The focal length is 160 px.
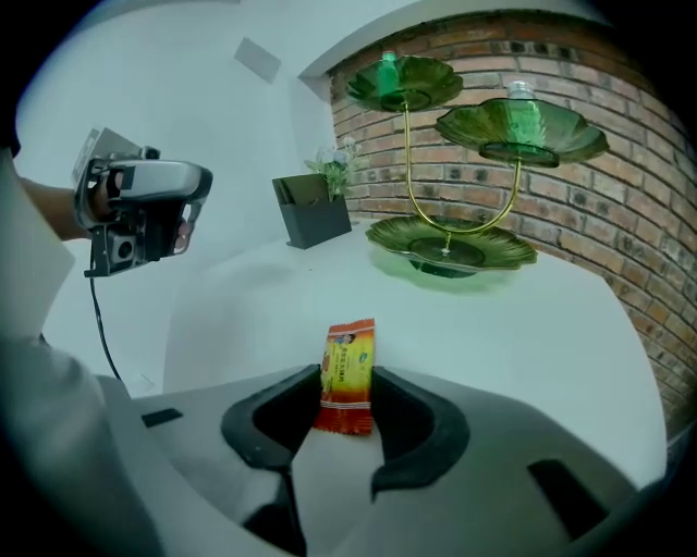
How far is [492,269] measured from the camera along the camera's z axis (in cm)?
11.9

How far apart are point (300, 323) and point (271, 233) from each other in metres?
0.677

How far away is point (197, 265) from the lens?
0.539 metres

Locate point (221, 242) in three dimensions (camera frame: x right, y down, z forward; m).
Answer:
(-0.534, -0.174, 0.579)

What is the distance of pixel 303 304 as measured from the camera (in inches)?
7.70

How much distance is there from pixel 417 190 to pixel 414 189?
0.043 feet

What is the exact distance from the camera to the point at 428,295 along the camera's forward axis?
180 millimetres

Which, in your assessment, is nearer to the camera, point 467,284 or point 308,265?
point 467,284

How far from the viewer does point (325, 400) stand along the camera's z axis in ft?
0.345

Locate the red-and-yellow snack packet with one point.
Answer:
(346, 375)

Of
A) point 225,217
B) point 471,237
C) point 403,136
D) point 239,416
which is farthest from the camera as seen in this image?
point 225,217

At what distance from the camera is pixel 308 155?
583 mm

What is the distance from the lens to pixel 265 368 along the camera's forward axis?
0.413 ft

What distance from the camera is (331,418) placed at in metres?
0.099

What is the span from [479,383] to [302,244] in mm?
371

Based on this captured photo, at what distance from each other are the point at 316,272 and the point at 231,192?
0.623 metres

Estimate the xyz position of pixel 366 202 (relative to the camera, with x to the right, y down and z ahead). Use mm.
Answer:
(76, -356, 682)

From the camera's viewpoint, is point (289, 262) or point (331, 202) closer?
point (289, 262)
